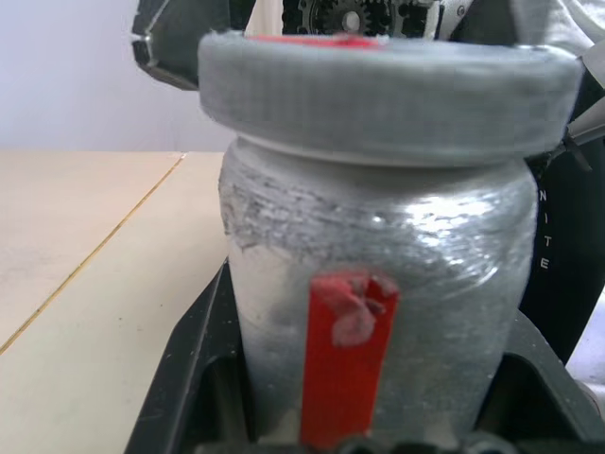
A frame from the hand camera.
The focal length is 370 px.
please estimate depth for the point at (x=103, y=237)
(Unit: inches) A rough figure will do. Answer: roughly 16 in
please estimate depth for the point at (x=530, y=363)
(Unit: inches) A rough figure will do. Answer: roughly 2 in
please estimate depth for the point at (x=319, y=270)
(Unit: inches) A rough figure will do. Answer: roughly 2 in
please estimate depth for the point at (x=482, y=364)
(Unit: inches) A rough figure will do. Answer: roughly 2 in
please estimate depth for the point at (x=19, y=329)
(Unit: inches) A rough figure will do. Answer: roughly 11 in
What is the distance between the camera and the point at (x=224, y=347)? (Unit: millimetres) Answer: roughly 60 mm
